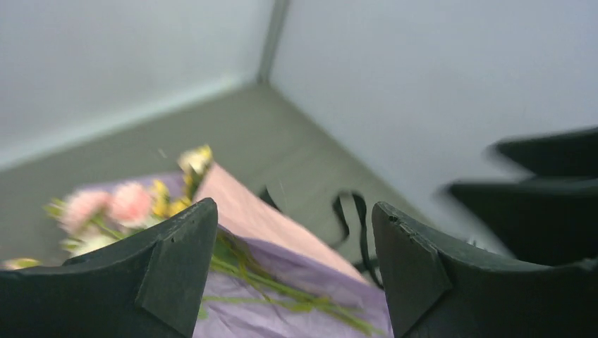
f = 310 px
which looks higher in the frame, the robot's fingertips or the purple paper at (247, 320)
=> The robot's fingertips are higher in the frame.
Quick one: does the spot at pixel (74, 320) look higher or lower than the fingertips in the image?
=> The spot at pixel (74, 320) is lower in the image.
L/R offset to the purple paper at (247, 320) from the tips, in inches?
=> From here, 3.0 in left.
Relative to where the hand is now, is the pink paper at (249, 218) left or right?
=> left
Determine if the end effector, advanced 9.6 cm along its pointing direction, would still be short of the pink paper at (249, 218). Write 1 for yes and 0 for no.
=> 1
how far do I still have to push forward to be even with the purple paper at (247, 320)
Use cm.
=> The purple paper at (247, 320) is 4.3 cm ahead.
